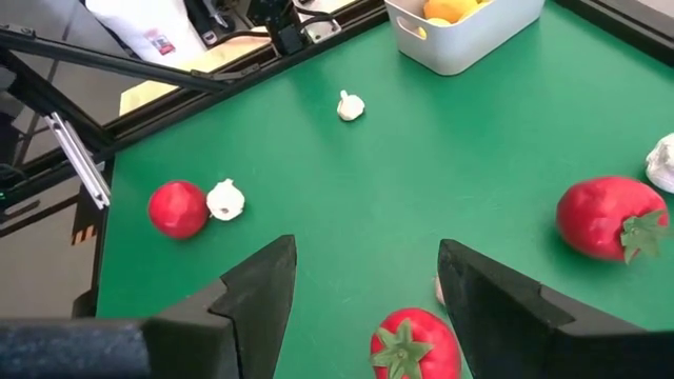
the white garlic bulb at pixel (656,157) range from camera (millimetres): 298
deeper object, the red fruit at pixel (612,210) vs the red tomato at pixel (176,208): red tomato
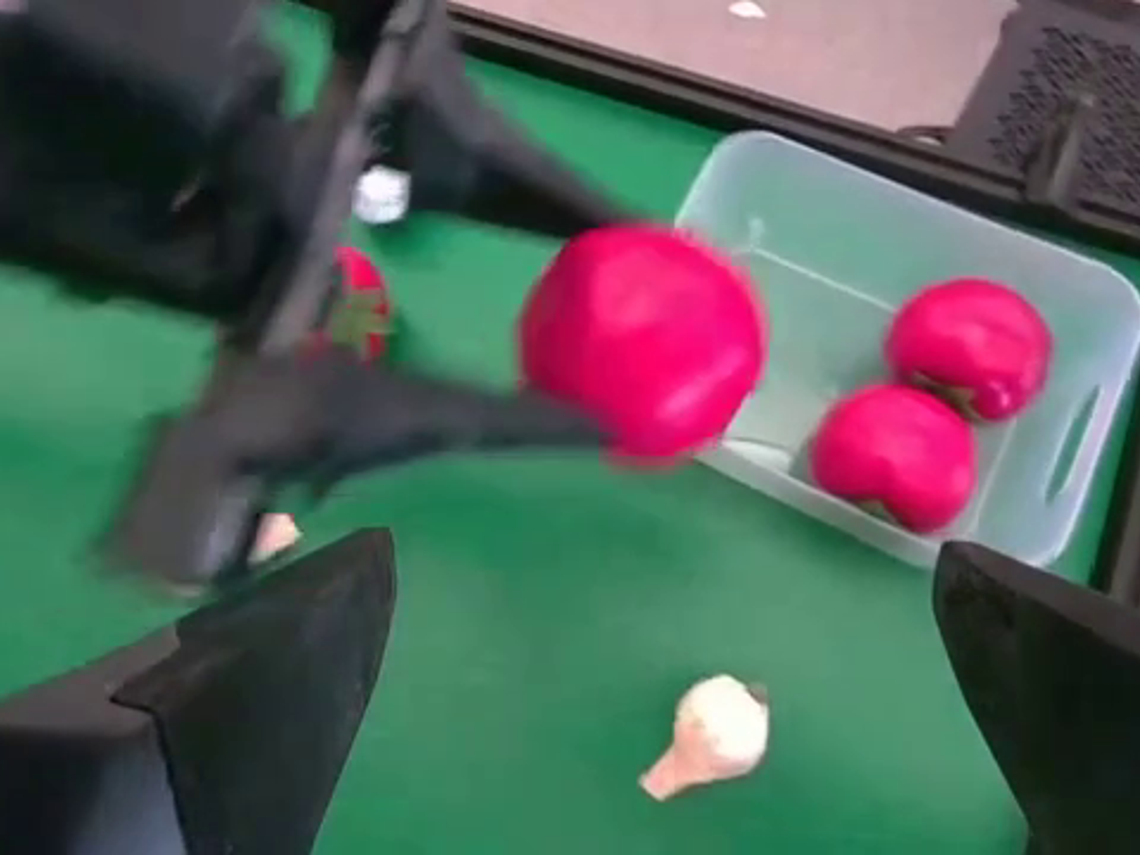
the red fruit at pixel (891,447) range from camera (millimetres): 323
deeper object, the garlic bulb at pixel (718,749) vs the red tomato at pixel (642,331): garlic bulb
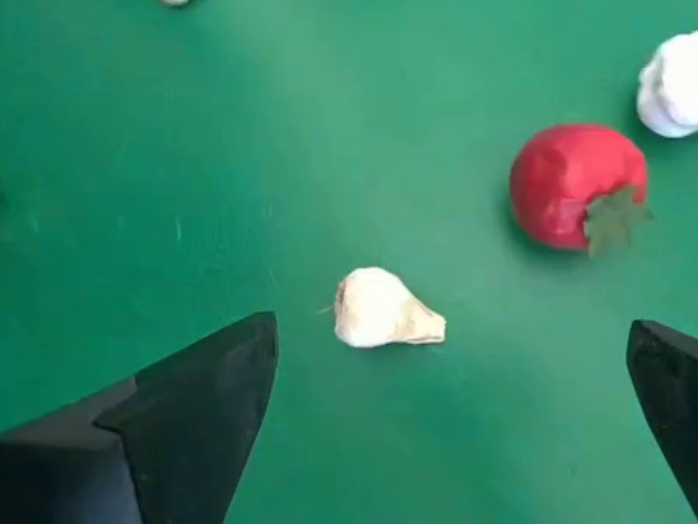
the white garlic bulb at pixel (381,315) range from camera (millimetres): 258
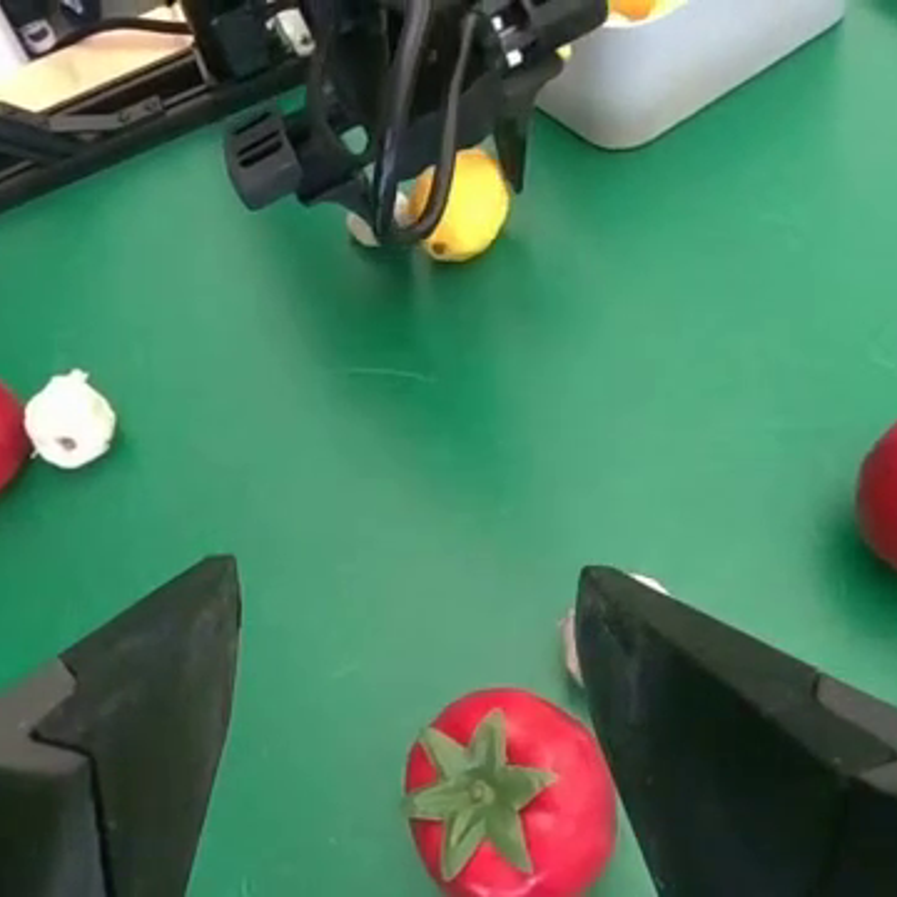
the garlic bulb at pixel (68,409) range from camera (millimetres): 401
